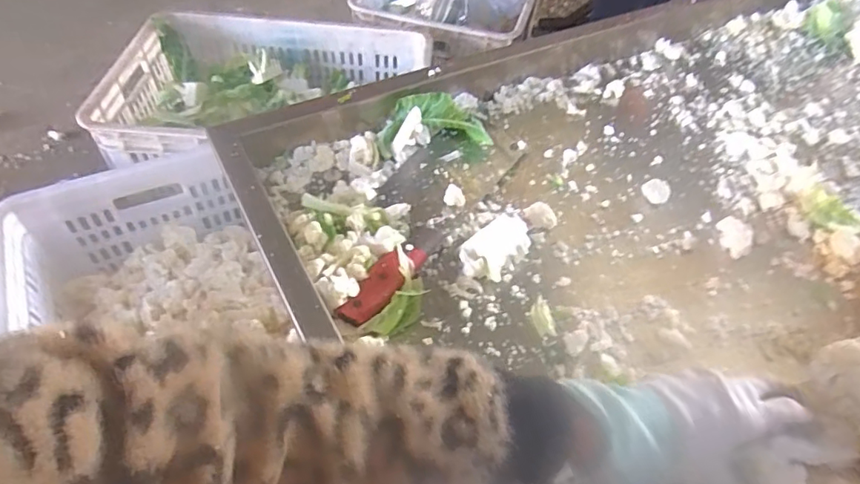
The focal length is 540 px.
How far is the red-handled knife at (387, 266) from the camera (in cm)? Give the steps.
Opposite edges: (523, 154), (358, 326)
Real span parallel to the image plane ≈ 23.5 cm
Span in pixels = sqrt((523 - 358)^2 + (326 - 154)^2) = 238 px
Distance = focal length * real span / span in pixels = 540 * 23.5 / 238 = 53.3 cm
